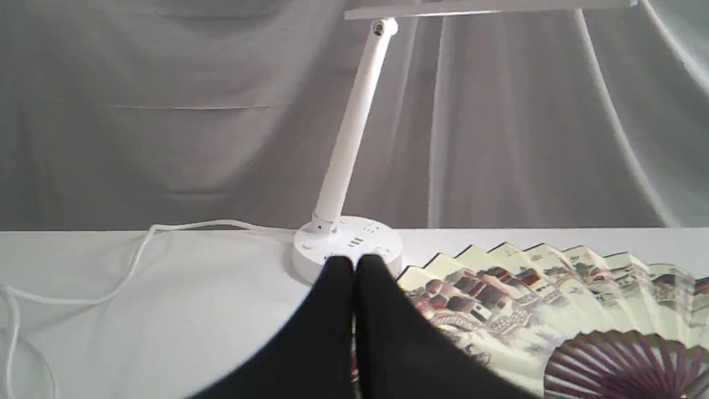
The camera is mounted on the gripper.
- Let me check the distance from the spot at pixel (108, 190) to the spot at pixel (541, 222). (in metres) A rough figure will do.
- 1.4 m.
- farther from camera: the spot at pixel (483, 275) than the spot at pixel (279, 57)? Return a boolean.
- False
- Along the viewing direction, how far away is the spot at pixel (607, 310) (metres)? A rough figure will do.
- 0.6 m.
- From the spot at pixel (607, 310), how far is the spot at pixel (234, 80) (metres)? A rough figure will do.
- 1.2 m.
- Would the spot at pixel (234, 80) be farther from the viewpoint than the spot at pixel (154, 234)? Return a boolean.
- True
- Is the spot at pixel (108, 190) less than 0.7 m from the camera? Return a boolean.
- False
